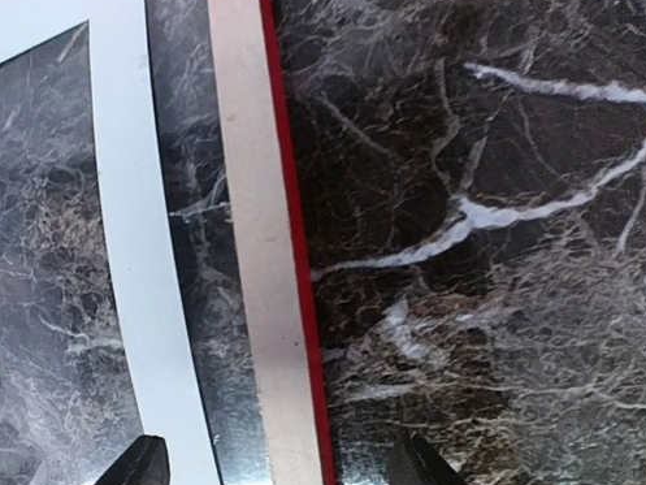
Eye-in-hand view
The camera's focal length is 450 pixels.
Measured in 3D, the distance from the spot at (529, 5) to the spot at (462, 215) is 76 millimeters.
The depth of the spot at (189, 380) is 143 millimeters.
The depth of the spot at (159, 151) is 143 millimeters.
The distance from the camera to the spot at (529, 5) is 125 millimeters.
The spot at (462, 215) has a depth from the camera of 131 millimeters.
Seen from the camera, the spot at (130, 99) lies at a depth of 143 millimeters.
